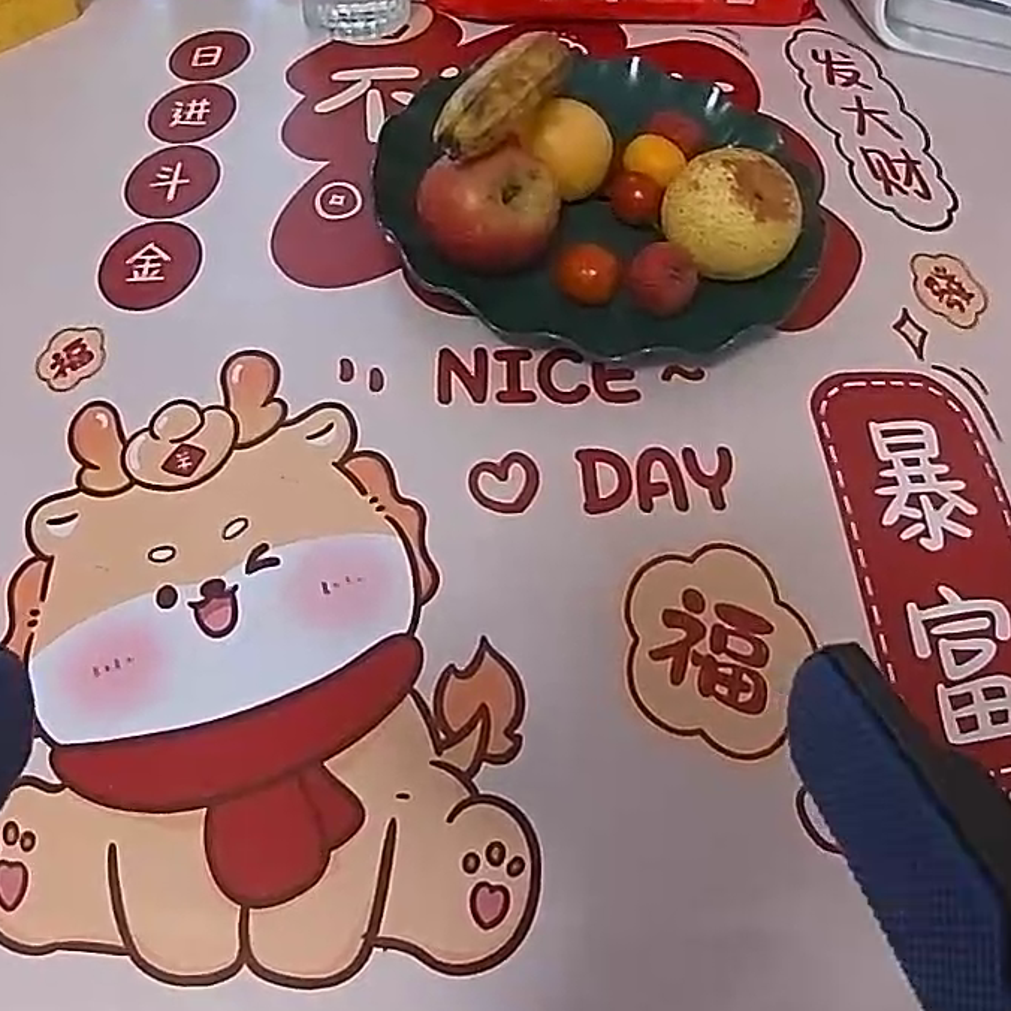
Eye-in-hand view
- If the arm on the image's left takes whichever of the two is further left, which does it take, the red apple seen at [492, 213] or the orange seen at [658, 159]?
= the red apple
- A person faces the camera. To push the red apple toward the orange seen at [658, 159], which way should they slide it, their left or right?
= left
